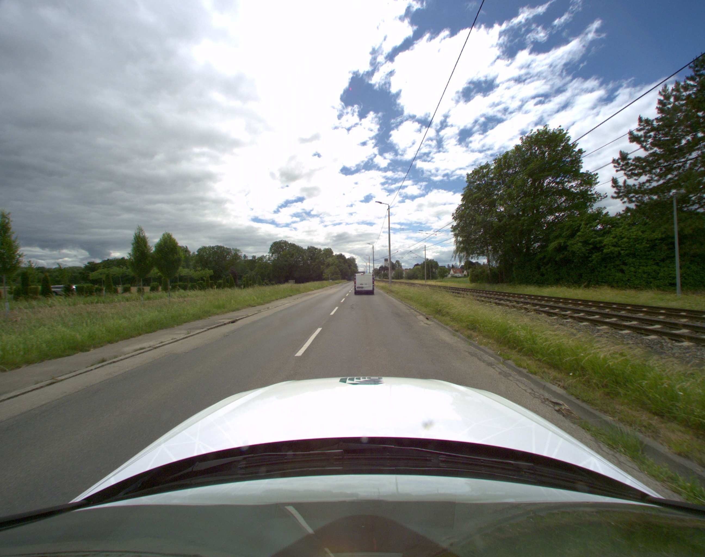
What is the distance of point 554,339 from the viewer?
12.9 feet

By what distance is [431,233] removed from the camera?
26.9m

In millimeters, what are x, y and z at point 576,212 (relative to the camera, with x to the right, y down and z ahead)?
(22621, -6599, 27250)

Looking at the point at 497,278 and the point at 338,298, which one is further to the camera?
the point at 497,278

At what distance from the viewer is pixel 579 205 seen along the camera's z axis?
88.0ft

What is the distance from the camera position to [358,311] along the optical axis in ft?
39.9

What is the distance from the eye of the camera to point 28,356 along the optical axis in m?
5.20

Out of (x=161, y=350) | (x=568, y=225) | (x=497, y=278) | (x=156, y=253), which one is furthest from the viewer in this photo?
(x=497, y=278)

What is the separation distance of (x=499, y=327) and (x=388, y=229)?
858 inches

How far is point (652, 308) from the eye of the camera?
36.2 feet

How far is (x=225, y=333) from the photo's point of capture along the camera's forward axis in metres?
8.18

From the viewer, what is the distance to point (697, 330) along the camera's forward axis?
7.03 meters

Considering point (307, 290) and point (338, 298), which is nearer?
point (338, 298)

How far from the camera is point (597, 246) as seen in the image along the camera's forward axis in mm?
22915

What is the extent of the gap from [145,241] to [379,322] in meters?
18.9

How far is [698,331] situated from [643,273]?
657 inches

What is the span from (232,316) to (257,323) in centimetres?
213

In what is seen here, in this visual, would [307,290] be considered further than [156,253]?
Yes

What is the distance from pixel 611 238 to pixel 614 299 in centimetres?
850

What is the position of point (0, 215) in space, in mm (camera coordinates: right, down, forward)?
(-16201, -2757, 11968)

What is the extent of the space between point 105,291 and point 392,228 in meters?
28.6

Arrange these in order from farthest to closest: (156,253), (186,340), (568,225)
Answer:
(568,225), (156,253), (186,340)

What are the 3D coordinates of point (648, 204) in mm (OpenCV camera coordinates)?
(24066, -5924, 21780)
